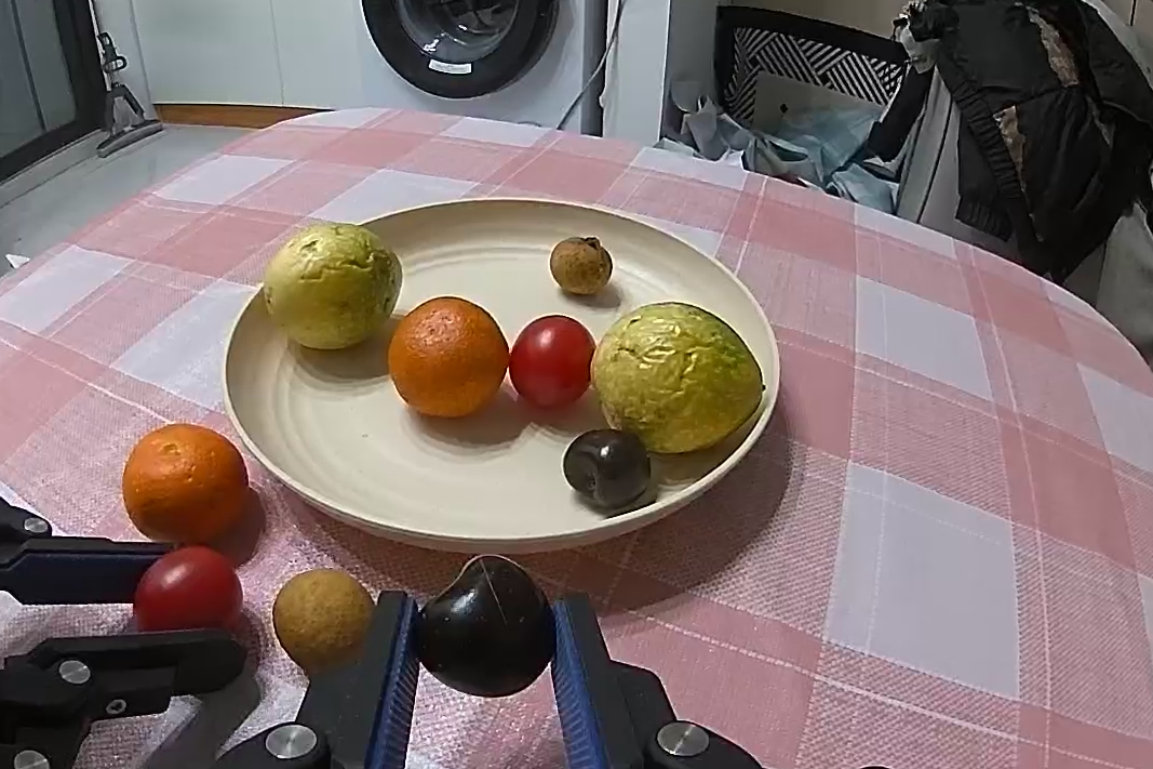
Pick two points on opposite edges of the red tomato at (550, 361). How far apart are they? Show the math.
Physical size: about 3.1 cm
Endpoints: (543, 408), (558, 316)
Size in pixels = sqrt((558 - 543)^2 + (408 - 316)^2) = 93 px
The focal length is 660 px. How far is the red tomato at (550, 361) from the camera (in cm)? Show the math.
Depth = focal length * physical size / size in pixels = 660 * 3.1 / 93 = 22.0 cm
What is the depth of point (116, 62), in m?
1.896
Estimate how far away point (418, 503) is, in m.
0.204
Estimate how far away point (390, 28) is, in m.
1.269
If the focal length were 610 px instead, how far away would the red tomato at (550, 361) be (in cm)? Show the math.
Depth = focal length * physical size / size in pixels = 610 * 3.1 / 93 = 20.3 cm
